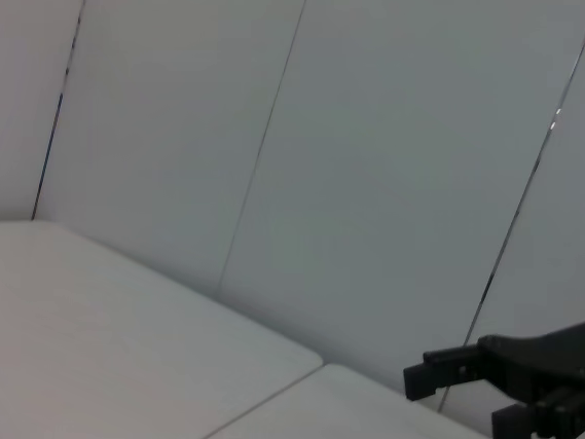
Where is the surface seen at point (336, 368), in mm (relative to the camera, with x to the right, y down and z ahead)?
(62, 209, 881)

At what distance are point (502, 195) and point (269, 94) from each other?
14.17 inches

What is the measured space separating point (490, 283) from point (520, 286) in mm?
36

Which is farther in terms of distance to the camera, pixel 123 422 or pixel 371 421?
pixel 371 421

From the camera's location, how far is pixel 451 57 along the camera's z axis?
0.83 meters

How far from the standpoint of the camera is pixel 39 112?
1042 millimetres

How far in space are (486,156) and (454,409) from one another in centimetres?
34.1

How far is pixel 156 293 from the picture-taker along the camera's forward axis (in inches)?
36.74

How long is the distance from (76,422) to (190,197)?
0.48 meters

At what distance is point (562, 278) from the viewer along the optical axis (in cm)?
79.3

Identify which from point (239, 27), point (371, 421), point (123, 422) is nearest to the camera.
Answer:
point (123, 422)

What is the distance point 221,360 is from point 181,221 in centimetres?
29.4

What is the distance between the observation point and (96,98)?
1.05 m

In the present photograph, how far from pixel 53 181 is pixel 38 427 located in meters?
0.64

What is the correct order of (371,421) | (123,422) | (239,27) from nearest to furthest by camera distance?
(123,422), (371,421), (239,27)

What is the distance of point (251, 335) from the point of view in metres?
0.89

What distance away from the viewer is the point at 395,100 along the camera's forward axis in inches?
33.93

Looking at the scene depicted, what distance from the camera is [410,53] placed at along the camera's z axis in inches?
33.49

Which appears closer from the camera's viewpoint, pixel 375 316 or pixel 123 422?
pixel 123 422

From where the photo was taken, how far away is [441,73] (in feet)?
2.74

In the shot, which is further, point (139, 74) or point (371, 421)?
point (139, 74)

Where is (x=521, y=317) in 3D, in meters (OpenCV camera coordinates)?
(0.293, 0.125, 0.815)

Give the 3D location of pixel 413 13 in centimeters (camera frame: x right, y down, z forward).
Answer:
(16.1, -27.4, 84.7)
